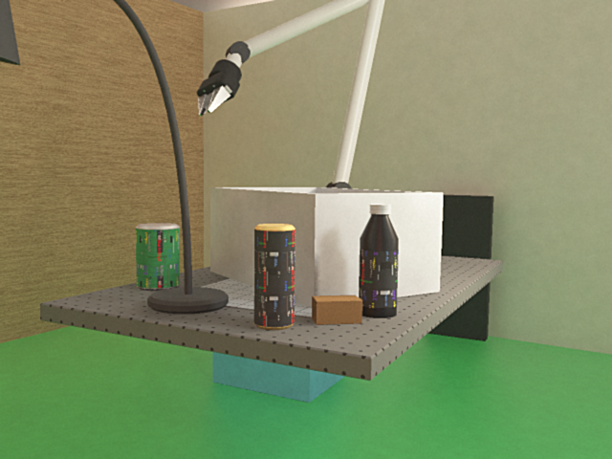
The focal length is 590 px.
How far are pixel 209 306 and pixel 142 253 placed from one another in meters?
0.221

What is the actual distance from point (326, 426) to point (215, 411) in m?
0.526

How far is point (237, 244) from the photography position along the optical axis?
108.6 centimetres

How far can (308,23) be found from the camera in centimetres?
147.2

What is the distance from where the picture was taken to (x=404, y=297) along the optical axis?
0.972 m

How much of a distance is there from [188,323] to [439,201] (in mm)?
470

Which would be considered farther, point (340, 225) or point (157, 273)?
point (157, 273)

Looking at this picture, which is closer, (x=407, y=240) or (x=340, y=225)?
(x=340, y=225)

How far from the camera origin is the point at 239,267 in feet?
3.553

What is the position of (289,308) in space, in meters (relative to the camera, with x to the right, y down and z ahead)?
(-0.022, 0.102, 0.762)

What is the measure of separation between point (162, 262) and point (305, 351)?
401mm

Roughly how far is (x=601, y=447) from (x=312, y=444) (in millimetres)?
1182

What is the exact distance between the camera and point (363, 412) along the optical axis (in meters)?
2.732

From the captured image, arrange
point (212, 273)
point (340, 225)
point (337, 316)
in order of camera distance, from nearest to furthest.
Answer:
1. point (337, 316)
2. point (340, 225)
3. point (212, 273)

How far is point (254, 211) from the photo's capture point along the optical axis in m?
1.024

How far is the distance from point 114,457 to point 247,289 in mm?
1606

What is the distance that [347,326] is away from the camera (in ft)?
2.569

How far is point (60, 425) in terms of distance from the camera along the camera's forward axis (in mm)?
2554

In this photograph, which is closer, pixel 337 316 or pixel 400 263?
pixel 337 316

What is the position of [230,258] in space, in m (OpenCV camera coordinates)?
(-0.142, 0.055, 1.112)

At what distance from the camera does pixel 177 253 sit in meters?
1.020

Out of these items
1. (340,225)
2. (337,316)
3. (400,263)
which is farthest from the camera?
(400,263)

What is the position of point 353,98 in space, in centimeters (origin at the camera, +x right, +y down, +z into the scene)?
(11.8, -32.8, 147.3)
